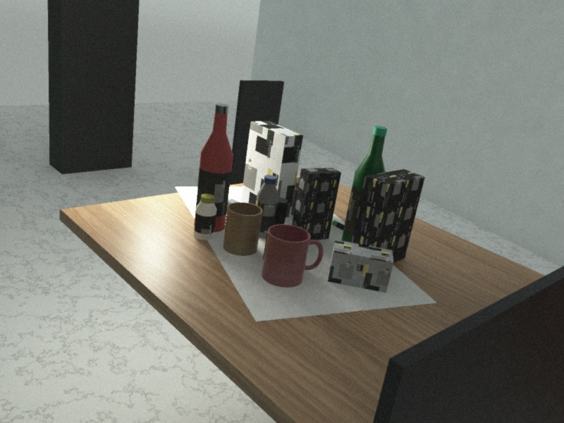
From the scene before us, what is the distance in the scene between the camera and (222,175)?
4.201 feet

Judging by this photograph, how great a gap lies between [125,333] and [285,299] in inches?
49.42

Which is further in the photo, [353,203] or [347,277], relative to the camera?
[353,203]

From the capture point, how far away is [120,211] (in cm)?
136.8

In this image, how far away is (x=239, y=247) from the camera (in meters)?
1.226

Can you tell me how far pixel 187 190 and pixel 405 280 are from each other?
2.210 feet

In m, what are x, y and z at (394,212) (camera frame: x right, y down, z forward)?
(0.251, 0.002, 1.230)

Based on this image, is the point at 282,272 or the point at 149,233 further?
the point at 149,233

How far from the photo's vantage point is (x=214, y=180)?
50.33 inches

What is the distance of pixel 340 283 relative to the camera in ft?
3.856

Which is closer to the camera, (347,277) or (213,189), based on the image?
(347,277)

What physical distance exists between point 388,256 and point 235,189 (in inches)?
23.98

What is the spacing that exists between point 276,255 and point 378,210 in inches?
10.01

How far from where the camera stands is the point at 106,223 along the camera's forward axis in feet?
4.231

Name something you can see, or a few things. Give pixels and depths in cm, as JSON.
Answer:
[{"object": "bottle", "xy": [268, 204], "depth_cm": 130.4}, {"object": "box", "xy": [360, 266], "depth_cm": 115.5}]

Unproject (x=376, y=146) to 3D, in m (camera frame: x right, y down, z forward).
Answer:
(0.219, -0.151, 1.275)

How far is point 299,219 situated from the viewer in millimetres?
1329

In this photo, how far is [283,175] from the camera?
1.417 meters
